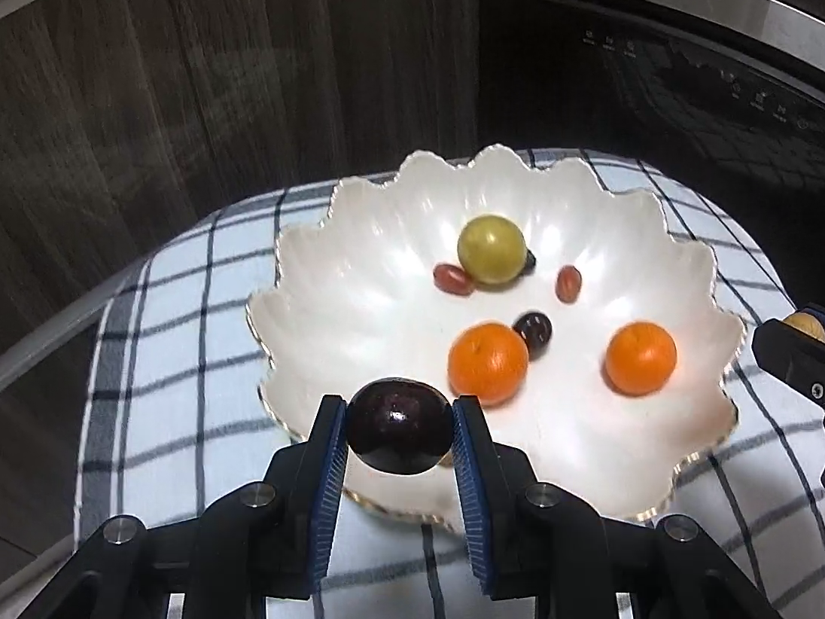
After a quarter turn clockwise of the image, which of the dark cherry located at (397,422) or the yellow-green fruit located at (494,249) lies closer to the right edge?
The yellow-green fruit

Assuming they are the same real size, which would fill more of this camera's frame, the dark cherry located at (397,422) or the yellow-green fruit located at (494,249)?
The dark cherry

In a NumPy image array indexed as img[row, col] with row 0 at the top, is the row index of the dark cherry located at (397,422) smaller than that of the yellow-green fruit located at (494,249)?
No

